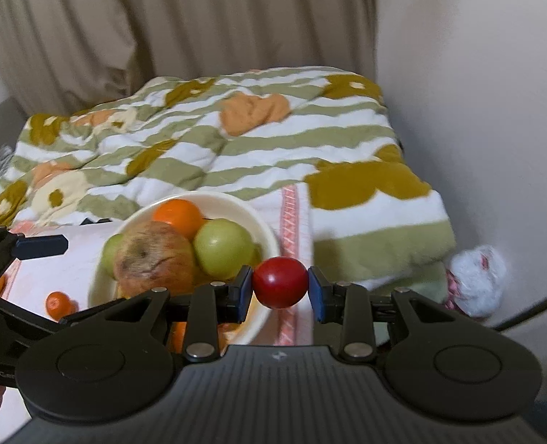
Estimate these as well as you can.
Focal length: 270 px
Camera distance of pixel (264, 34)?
Around 104.2 cm.
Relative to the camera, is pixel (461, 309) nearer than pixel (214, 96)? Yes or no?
Yes.
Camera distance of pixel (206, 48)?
Around 110.0 cm.
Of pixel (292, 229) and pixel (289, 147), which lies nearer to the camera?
Pixel (292, 229).
